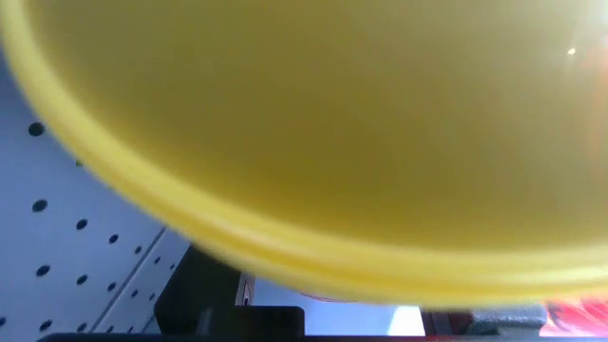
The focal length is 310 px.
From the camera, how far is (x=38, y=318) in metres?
0.151

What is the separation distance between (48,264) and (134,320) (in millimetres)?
92

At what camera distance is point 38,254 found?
13.9 cm

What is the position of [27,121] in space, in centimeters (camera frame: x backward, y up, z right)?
(-11.5, 2.0, -10.3)

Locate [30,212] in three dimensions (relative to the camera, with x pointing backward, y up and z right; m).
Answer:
(-0.129, -0.015, -0.114)

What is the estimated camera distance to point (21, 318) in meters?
0.143

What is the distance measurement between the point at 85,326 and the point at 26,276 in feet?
0.197

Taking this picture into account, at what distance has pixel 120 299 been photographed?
0.196 meters

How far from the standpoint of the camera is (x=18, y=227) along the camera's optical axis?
127mm

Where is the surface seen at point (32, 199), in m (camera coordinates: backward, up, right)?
(-0.128, -0.010, -0.112)

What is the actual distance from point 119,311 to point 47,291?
5.9cm

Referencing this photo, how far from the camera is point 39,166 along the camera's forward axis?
0.411ft

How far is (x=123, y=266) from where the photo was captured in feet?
0.618

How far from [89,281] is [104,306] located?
1.02 inches

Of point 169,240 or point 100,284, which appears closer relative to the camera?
point 100,284

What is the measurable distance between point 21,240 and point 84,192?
0.030m

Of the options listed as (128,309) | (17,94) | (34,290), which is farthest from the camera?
(128,309)

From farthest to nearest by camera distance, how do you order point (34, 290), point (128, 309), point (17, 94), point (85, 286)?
point (128, 309), point (85, 286), point (34, 290), point (17, 94)

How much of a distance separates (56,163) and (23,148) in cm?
1.5

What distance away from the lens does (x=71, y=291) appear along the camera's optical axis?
0.162 meters

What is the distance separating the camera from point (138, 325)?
0.729 feet

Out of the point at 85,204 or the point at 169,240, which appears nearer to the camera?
the point at 85,204

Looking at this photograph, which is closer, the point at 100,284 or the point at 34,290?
the point at 34,290
